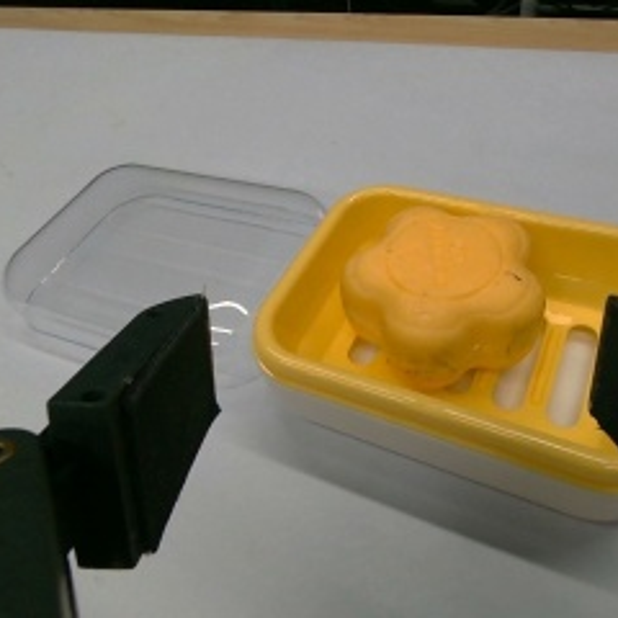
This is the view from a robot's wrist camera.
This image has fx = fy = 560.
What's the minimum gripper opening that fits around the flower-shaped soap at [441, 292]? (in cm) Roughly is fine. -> about 6 centimeters
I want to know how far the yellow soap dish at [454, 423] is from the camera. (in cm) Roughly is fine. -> about 15 centimeters
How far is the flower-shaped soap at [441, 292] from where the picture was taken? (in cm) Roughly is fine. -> about 17 centimeters
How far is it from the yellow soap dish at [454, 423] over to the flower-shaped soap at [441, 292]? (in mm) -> about 39 millimeters
